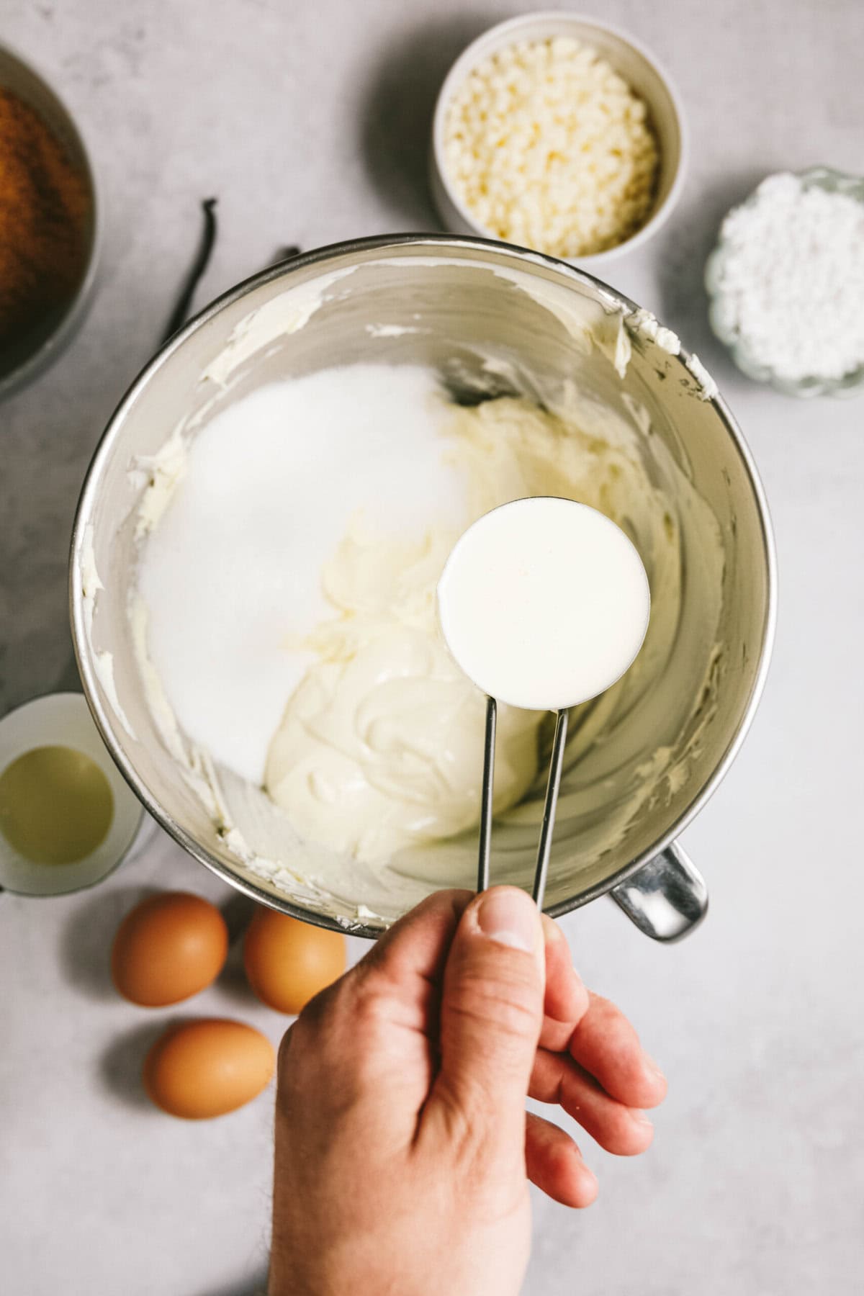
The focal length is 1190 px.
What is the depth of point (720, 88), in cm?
52.7
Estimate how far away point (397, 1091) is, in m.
0.337
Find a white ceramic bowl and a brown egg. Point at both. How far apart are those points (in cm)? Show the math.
White ceramic bowl: at (631, 74), depth ≈ 48.6 cm
Brown egg: at (207, 1068), depth ≈ 47.6 cm
Difference in the image plane ≈ 43.8 cm
Depth difference = 48.6 − 47.6 = 1.0 cm
Distance = √(difference in the image plane² + depth difference²) = √(43.8² + 1.0²) = 43.8 cm
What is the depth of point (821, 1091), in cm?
53.7
